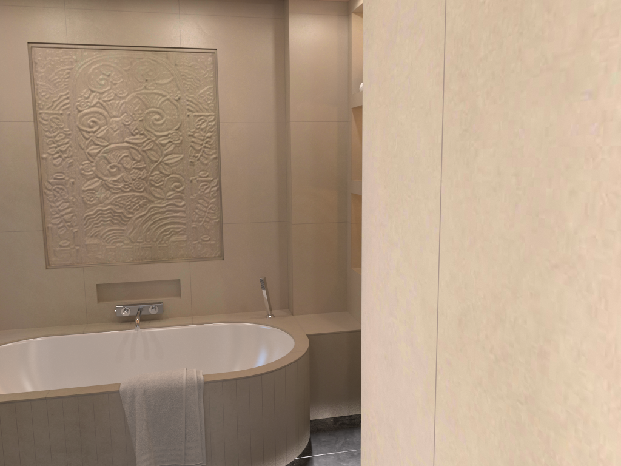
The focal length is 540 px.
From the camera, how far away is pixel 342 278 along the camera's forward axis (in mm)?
3545

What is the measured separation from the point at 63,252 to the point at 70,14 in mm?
1397

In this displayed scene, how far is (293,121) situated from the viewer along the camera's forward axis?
3.33 m

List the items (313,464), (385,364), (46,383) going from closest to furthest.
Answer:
1. (385,364)
2. (313,464)
3. (46,383)

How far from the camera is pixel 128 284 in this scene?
3426 mm

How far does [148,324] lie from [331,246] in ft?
4.09

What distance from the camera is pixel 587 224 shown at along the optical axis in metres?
0.28

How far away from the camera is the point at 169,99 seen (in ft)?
10.9

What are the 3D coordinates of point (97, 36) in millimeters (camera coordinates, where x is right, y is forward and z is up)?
(-1245, 3149, 1149)

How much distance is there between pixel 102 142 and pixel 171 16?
866 mm

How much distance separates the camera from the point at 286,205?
3.54 metres

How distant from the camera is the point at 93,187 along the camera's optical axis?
3.28 meters

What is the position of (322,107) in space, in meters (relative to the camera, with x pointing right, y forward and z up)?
(0.07, 3.36, 0.78)

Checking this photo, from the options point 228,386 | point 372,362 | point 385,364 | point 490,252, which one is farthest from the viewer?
point 228,386

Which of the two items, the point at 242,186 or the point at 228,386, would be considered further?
the point at 242,186

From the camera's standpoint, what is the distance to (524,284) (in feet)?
1.10

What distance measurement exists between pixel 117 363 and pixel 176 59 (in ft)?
6.13

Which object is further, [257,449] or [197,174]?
[197,174]

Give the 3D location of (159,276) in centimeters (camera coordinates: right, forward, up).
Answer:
(-96, 342, -28)

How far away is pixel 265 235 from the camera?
3541mm

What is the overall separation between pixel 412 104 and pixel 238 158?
302 cm

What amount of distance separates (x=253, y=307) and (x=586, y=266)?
3.38 metres

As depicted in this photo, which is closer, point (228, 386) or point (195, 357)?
point (228, 386)
